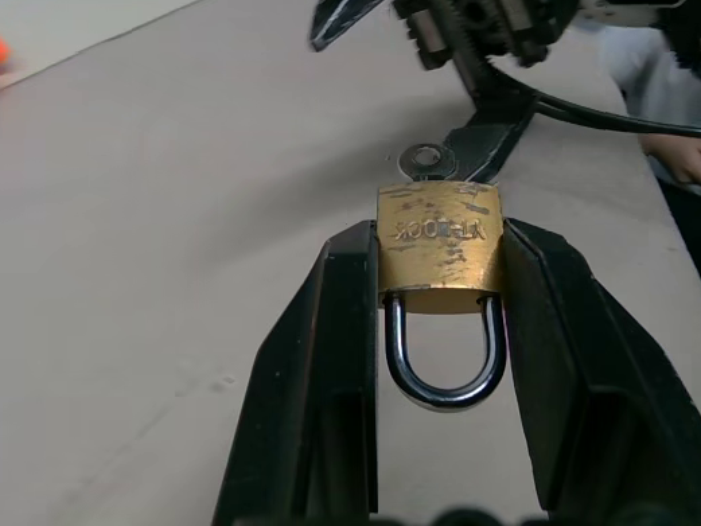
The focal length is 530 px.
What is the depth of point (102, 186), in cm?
23.6
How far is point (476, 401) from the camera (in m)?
0.079
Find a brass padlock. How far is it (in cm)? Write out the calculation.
Location: (439, 226)
Edges: (439, 182), (439, 312)
Apparent size = 312 - 182 = 130 px
True size: about 2.4 cm
Depth = focal length * true size / apparent size = 530 * 2.4 / 130 = 9.8 cm
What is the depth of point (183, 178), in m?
0.252
